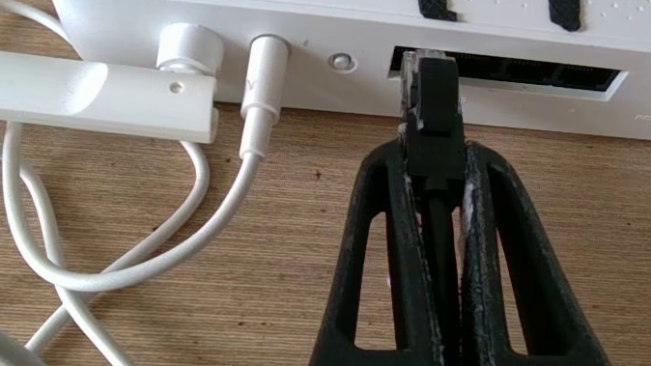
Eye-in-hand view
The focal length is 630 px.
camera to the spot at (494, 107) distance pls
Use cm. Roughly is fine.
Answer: Roughly 15 cm.
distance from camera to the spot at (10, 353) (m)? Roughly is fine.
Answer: Roughly 0.08 m.
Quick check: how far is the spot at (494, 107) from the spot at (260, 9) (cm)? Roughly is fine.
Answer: Roughly 6 cm.
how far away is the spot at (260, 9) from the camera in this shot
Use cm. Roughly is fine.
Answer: Roughly 13 cm.
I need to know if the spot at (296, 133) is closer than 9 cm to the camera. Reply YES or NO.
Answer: NO.
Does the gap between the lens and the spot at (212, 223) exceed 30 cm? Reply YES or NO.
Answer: NO.
